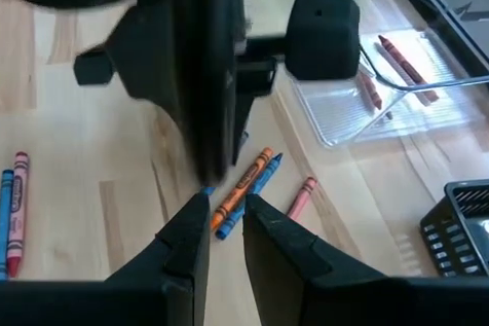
What lateral and vertical jog brings the TCP onto the line toward the black bin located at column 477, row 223 (inches)? Just the number. Count right and down as positive.
[8.6, 3.6]
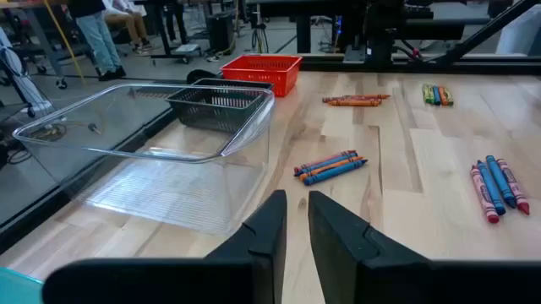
What lateral and vertical jog brings the TCP onto the line toward the pink crayon located at column 487, row 206 (inches)? Just the number. Count right and down as positive.
[8.0, 3.4]
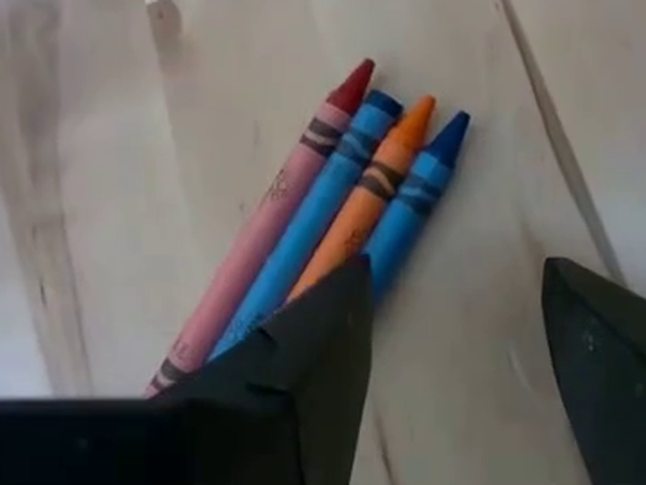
What lateral and vertical jog brings the TCP onto the line toward the orange crayon located at column 380, row 181 (inches)? Just the number. Positive means right and down.
[-0.6, -0.6]
